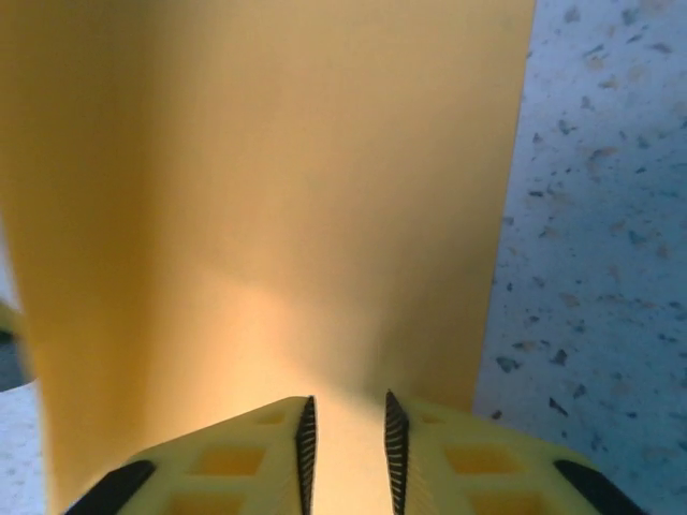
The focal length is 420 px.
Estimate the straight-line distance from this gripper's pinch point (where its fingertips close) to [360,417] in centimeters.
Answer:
1.3

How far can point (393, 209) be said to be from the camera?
0.093m

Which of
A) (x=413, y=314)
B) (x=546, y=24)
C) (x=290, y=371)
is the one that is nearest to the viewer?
(x=546, y=24)

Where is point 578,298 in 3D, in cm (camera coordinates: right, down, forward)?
(4.3, 0.7, 7.7)

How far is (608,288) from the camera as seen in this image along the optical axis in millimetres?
75

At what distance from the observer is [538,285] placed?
0.263ft

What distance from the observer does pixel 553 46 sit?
73 millimetres

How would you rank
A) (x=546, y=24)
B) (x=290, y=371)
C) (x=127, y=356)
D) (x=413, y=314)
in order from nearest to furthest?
(x=546, y=24), (x=413, y=314), (x=290, y=371), (x=127, y=356)

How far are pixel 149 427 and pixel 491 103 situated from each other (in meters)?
0.150

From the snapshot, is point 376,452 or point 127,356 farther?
point 127,356

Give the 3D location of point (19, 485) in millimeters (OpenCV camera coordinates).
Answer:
(-170, 117, 219)

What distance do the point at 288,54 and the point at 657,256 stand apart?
8.7 centimetres

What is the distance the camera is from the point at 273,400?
119 mm

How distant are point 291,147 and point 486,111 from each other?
0.047m

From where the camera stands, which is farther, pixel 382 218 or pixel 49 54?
pixel 49 54

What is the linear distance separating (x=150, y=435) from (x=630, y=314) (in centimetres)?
15.2

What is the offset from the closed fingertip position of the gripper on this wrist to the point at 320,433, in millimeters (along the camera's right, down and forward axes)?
(-8, 12, 20)

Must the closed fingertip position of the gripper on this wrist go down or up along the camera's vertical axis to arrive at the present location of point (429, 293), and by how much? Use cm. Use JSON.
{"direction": "up", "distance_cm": 2.8}

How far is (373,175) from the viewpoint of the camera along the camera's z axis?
0.308 feet

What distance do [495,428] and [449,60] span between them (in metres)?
0.070

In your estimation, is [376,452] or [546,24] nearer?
[546,24]

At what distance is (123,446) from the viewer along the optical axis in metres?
0.152

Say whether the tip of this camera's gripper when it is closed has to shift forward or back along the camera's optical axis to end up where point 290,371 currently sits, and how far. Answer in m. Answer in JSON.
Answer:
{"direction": "forward", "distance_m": 0.021}

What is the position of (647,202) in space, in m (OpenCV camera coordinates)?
(0.051, -0.010, 0.070)

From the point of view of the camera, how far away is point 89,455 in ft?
0.488

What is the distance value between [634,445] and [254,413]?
0.071 metres

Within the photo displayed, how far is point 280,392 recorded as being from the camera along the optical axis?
117mm
